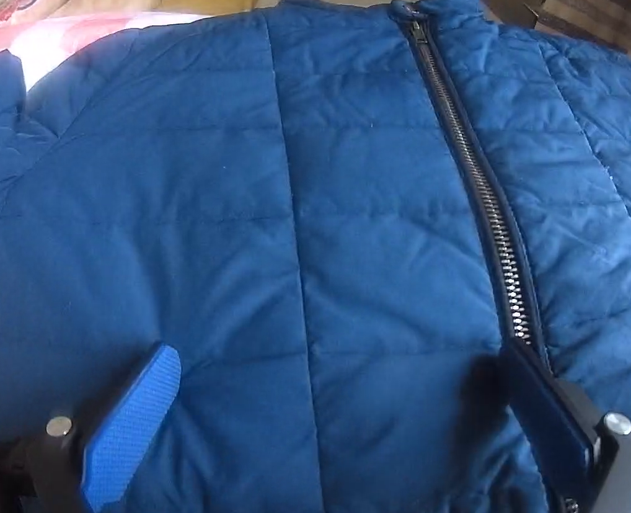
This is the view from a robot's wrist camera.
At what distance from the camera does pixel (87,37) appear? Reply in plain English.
The z-distance from the camera to pixel (87,37) is 24.2 centimetres.
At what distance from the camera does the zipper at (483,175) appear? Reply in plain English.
The z-distance from the camera to the zipper at (483,175) is 14.2 centimetres.
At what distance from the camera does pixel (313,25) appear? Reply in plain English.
The z-distance from the camera to pixel (313,25) is 21.3 centimetres.
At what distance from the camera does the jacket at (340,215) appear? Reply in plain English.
The z-distance from the camera to the jacket at (340,215) is 13.3 centimetres.
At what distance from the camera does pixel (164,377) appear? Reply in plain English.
The z-distance from the camera to pixel (164,377) is 9.5 centimetres.
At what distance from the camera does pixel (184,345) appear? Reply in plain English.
The z-distance from the camera to pixel (184,345) is 10.6 centimetres.
